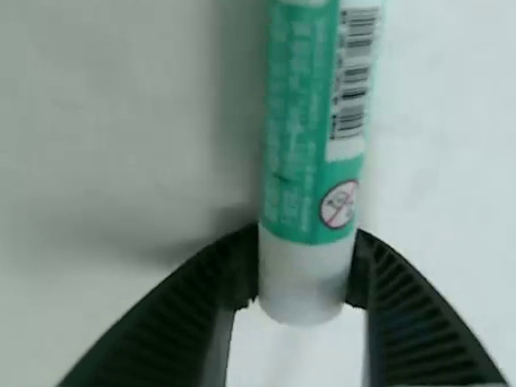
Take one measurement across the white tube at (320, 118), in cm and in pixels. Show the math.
True span ≈ 2.1 cm
Endpoints: (265, 117), (366, 120)
Span in the image = √((366 − 265)² + (120 − 117)²) = 101 px
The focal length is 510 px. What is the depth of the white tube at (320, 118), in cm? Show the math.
Depth = focal length × true span / span in the image = 510 × 2.1 / 101 = 10.6 cm
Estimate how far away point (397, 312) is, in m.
0.102
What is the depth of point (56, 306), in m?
0.137
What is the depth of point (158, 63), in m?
0.115
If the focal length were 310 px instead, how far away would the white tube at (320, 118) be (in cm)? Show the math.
Depth = focal length × true span / span in the image = 310 × 2.1 / 101 = 6.4 cm
